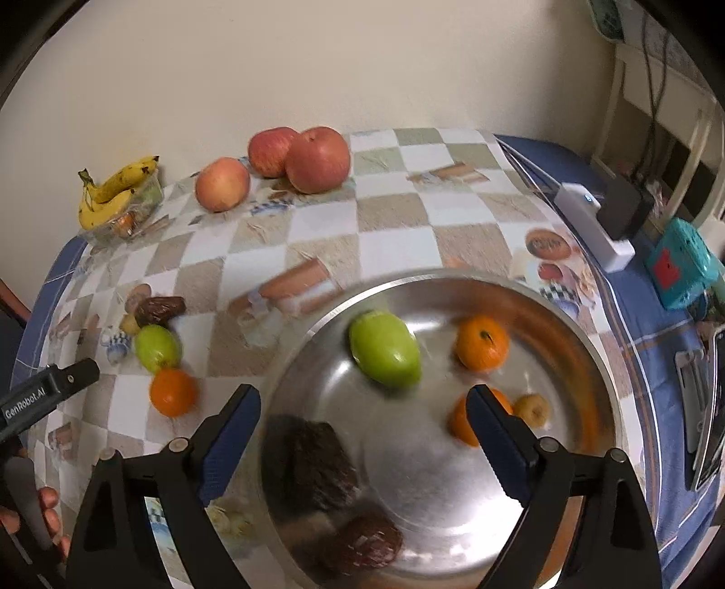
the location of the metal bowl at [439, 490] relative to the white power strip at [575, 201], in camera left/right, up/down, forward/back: 7.6 inches left, 9.1 inches down and 3.4 inches back
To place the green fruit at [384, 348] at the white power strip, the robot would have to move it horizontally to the right in the image.
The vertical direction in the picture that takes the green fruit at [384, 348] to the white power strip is up.
